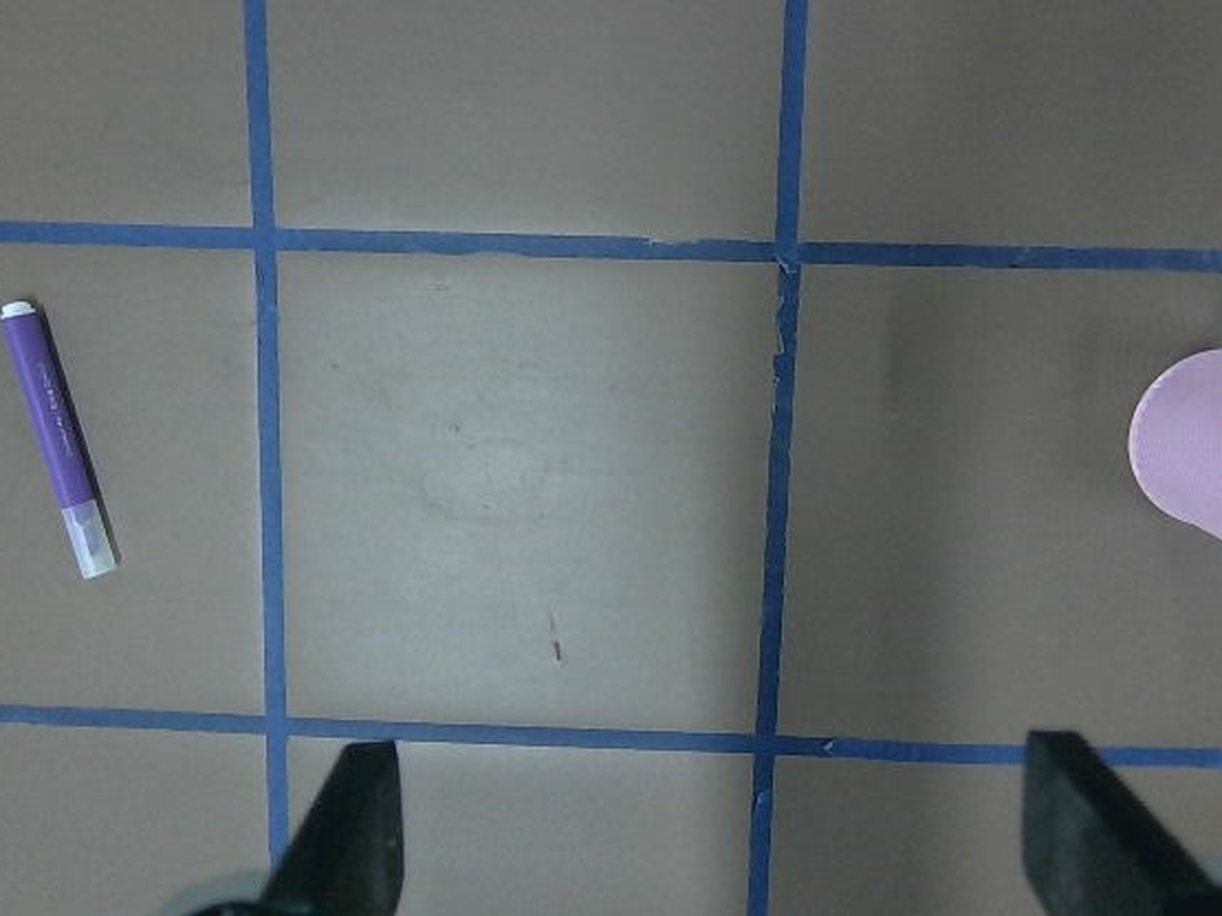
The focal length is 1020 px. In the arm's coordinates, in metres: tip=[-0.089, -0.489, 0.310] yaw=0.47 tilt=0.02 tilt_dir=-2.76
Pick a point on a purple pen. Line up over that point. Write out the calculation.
Purple pen: at (27, 333)
Going straight down, the gripper lands at: (675, 438)
Offset right in the picture ≈ -0.300 m
Offset up in the picture ≈ 0.055 m
Picture right, in the arm's axes = (cos(yaw), sin(yaw)) = (cos(0.47), sin(0.47)) = (0.892, 0.453)
Picture up, in the arm's axes = (-sin(yaw), cos(yaw)) = (-0.453, 0.892)
Move = offset right * picture right + offset up * picture up = -0.300 * (0.892, 0.453) + 0.055 * (-0.453, 0.892) = (-0.293, -0.087) m
Target = tip + move = (-0.089, -0.489) + (-0.293, -0.087) = (-0.382, -0.576) m
Distance to move = sqrt((-0.293)^2 + (-0.087)^2) = 0.306 m
Already lined up (within 0.02 m)? 0.306 >= 0.02, so no
